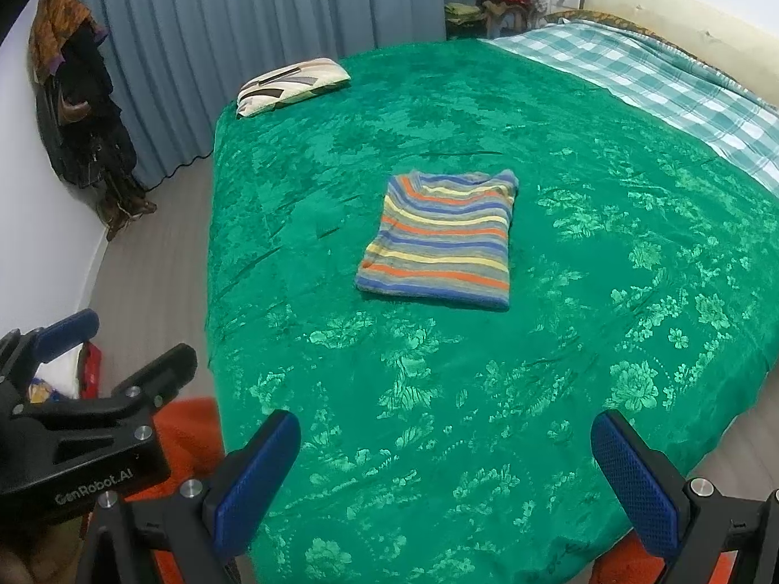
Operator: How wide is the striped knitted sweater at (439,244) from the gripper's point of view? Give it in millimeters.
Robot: Roughly 168 millimeters.
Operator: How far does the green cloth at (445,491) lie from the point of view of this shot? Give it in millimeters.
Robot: Close to 280 millimeters.
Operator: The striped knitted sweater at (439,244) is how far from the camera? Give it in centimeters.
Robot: I'd estimate 42.6 centimeters.
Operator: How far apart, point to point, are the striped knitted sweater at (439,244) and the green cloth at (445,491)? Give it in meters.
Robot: Best guess: 0.286 meters.
